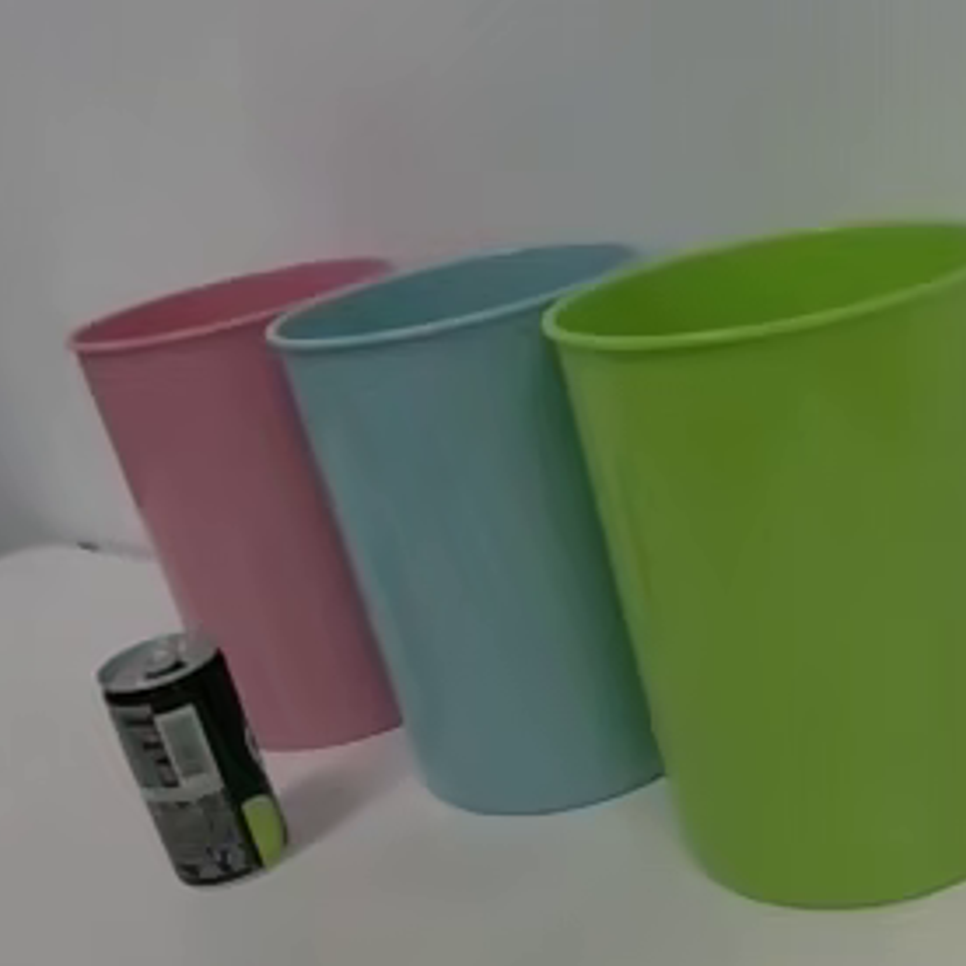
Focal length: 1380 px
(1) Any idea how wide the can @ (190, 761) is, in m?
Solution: 0.050 m
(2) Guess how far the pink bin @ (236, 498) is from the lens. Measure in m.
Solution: 0.666 m
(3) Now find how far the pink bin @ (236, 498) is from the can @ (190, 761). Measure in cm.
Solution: 14.5 cm
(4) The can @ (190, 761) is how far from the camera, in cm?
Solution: 58.3 cm
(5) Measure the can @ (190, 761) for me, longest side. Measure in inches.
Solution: 4.5 in
